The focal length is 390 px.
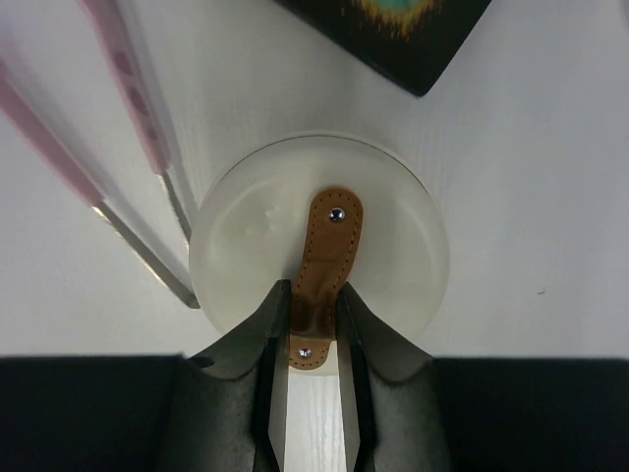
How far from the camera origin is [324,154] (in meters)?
0.14

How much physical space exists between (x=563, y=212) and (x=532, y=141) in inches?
2.05

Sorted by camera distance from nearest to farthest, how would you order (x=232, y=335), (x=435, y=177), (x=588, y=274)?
(x=232, y=335) < (x=435, y=177) < (x=588, y=274)

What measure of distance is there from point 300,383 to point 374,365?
0.22 metres

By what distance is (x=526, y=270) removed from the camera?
249 mm

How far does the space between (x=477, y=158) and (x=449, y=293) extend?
88 millimetres

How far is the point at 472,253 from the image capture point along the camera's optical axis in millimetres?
243

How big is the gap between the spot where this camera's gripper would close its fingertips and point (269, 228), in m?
0.03

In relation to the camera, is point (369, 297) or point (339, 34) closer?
point (369, 297)

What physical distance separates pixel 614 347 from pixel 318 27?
0.962 ft

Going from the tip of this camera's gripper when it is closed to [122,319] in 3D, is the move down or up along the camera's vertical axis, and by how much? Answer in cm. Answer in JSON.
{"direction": "down", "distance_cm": 3.2}

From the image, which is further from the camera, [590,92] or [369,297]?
[590,92]

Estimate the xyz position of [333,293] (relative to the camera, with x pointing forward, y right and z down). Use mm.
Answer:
(142, 6, 20)

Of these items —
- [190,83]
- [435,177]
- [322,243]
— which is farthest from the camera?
[435,177]

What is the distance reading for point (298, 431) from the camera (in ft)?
0.95

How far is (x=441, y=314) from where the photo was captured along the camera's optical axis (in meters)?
0.26

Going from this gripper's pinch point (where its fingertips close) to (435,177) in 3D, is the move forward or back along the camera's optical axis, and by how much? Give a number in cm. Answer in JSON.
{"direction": "forward", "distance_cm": 7.5}

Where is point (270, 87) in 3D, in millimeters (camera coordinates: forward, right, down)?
(204, -25, -81)

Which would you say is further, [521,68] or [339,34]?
[521,68]

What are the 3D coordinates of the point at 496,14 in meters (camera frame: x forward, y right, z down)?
(0.195, 0.092, -0.116)

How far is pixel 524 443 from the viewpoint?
0.03m

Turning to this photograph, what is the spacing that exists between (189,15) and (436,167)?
154mm

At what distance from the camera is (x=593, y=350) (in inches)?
10.80

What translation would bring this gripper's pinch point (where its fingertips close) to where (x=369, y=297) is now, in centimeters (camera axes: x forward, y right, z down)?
(0.9, 2.3, 0.4)

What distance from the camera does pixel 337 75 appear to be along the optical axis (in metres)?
0.20

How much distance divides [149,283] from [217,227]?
117mm

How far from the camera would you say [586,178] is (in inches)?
8.98
